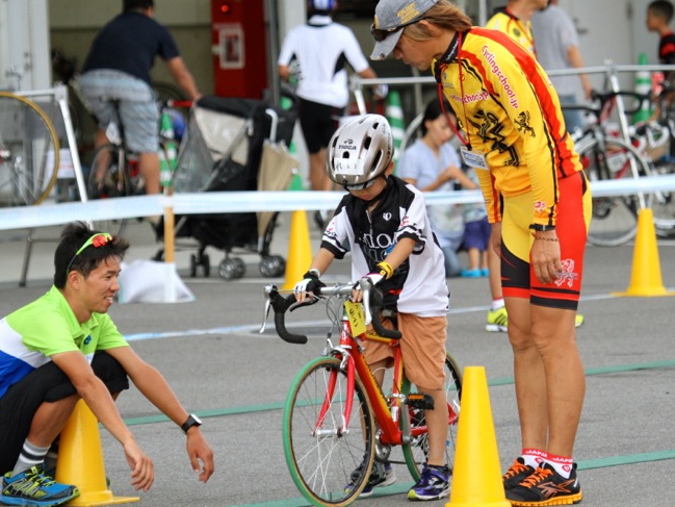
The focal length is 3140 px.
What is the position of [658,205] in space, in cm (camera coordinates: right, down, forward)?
(303, -45, 2955)

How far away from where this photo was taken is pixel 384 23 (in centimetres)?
1086

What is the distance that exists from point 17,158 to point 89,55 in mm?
3027

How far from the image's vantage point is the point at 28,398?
11028 millimetres

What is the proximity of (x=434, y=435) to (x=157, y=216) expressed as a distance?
12.5 metres

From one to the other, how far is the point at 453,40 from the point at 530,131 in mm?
448

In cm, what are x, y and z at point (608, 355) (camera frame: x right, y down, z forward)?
(151, 57, 1740)

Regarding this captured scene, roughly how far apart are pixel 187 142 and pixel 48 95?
1235 millimetres

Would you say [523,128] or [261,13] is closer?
[523,128]

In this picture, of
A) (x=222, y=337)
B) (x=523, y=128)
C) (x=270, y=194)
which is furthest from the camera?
(x=270, y=194)

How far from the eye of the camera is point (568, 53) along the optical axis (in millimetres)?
27694

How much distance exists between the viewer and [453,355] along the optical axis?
56.9ft

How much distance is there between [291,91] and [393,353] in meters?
18.5

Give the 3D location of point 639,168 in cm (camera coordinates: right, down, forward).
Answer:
(263, -74, 2733)

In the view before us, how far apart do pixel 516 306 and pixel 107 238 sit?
1498 millimetres

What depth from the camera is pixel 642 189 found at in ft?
82.3

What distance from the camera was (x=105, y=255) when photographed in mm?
11254

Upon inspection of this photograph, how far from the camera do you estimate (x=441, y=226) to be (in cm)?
2443

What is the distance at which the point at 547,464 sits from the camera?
36.3 ft

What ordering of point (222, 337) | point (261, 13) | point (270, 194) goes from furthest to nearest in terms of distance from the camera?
point (261, 13), point (270, 194), point (222, 337)

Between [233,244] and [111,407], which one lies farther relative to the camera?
[233,244]

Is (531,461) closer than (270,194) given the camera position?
Yes

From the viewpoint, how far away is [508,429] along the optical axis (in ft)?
44.9
